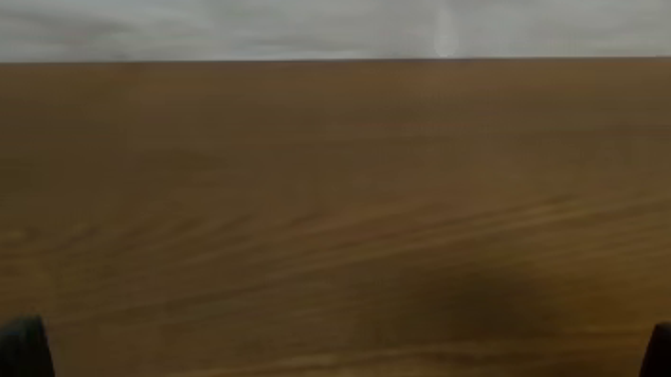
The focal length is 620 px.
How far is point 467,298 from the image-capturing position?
1.207 ft

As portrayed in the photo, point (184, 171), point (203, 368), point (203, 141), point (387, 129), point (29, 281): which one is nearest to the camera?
point (203, 368)

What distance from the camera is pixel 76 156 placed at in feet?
1.521

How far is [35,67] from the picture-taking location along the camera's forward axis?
585 millimetres

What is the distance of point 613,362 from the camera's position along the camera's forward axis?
33.4 centimetres

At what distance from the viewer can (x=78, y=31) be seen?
0.585m

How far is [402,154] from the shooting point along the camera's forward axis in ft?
1.641

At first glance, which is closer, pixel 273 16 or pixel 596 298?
pixel 596 298

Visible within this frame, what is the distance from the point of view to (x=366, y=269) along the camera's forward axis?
38.3 cm

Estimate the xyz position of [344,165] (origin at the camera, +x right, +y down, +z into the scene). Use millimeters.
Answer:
(7, -19, 477)

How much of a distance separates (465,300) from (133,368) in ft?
0.608

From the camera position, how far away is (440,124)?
547mm

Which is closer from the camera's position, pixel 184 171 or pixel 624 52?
pixel 184 171

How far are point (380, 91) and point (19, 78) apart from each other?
33.9 centimetres

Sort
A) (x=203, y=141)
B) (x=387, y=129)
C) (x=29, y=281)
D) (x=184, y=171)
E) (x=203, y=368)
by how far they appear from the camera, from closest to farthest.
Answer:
(x=203, y=368) < (x=29, y=281) < (x=184, y=171) < (x=203, y=141) < (x=387, y=129)

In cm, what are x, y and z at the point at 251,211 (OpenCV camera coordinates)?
(-5.7, 1.5, 42.2)

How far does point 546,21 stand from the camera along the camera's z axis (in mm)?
673

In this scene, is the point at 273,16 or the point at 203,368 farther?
the point at 273,16

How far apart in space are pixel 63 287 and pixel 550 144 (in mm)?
395

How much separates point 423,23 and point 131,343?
18.07 inches

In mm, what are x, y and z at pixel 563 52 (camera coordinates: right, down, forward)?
(266, -159, 700)

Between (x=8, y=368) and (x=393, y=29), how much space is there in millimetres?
598

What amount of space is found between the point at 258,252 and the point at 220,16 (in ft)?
1.017
